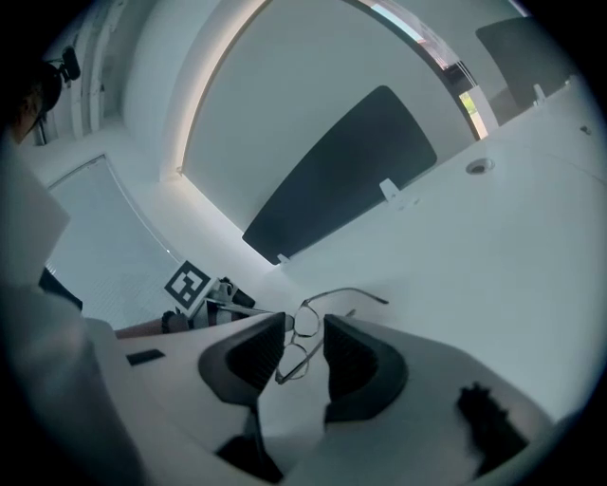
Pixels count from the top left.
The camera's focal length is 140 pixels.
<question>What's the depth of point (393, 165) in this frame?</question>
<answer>31.7 cm.</answer>
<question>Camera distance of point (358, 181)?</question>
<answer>37.8 cm.</answer>
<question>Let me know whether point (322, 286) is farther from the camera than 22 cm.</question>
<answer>Yes.</answer>
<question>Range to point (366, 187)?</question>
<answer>38.0 cm.</answer>
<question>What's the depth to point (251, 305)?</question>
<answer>60.9 cm.</answer>
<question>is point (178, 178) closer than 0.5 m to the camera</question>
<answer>No.</answer>
